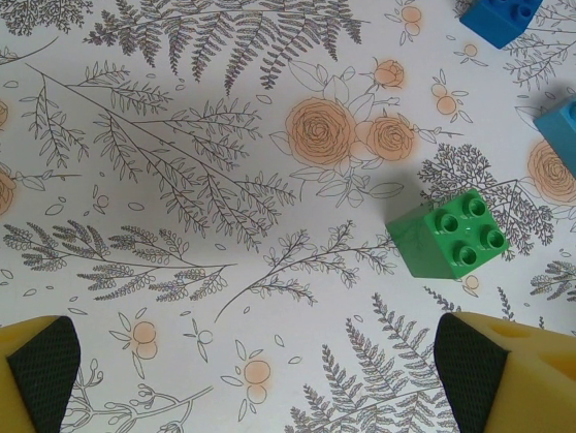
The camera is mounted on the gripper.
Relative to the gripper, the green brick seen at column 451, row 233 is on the right.
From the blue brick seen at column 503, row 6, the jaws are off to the left as seen in the photo.
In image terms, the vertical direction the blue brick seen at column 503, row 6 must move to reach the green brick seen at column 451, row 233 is down.
